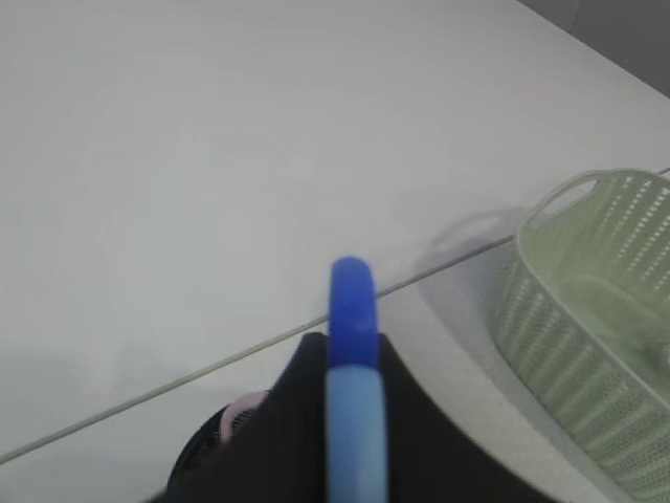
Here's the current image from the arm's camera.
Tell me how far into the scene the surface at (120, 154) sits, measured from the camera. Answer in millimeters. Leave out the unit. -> 429
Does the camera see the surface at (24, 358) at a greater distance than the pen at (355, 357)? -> Yes
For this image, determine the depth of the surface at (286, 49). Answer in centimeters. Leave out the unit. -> 56.6
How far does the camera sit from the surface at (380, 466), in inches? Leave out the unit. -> 2.8
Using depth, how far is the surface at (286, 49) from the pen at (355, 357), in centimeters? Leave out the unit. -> 53.1
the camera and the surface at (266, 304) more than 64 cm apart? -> No
